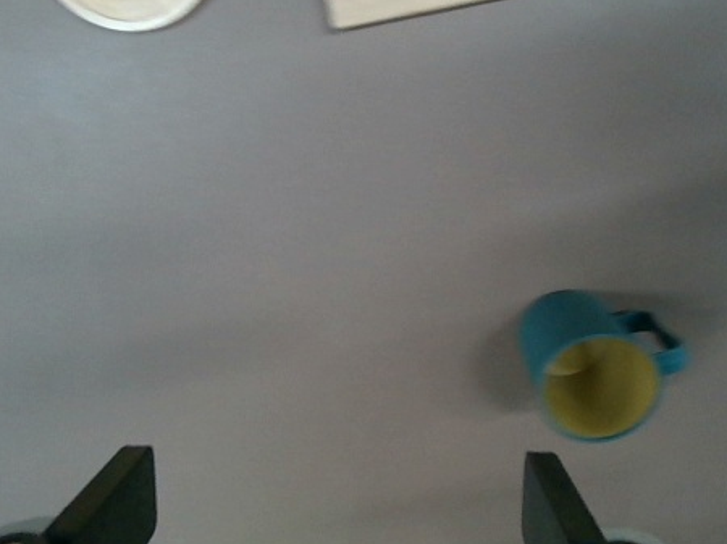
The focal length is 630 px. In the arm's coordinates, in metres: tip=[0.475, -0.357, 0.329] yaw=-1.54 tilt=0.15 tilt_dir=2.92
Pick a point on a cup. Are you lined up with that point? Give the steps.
Cup: pixel (598, 362)
Where the gripper would land: (382, 229)
Gap right in the image ≈ 0.168 m
Gap up in the image ≈ -0.104 m
Image right, in the arm's axes = (cos(yaw), sin(yaw)) = (cos(-1.54), sin(-1.54)) = (0.031, -1.000)
Image up, in the arm's axes = (-sin(yaw), cos(yaw)) = (1.000, 0.031)
Move = gap right × image right + gap up × image up = 0.168 × (0.031, -1.000) + (-0.104) × (1.000, 0.031) = (-0.099, -0.171) m
Goal = tip + move = (0.475, -0.357) + (-0.099, -0.171) = (0.376, -0.528) m
Length of the move = √((-0.099)² + (-0.171)²) = 0.198 m
Lined up (within 0.02 m)? 0.198 ≥ 0.02, so no
